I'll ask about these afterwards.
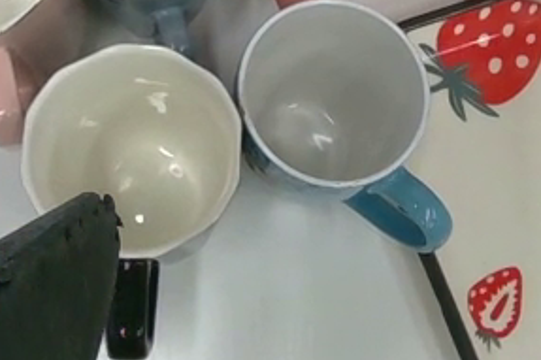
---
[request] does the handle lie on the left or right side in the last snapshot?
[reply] right
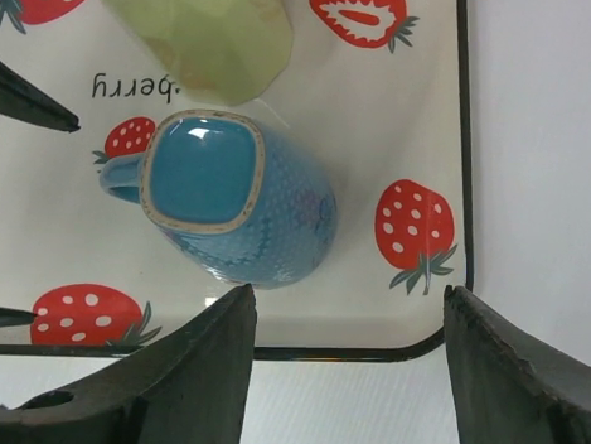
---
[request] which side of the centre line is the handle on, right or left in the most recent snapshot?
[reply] left
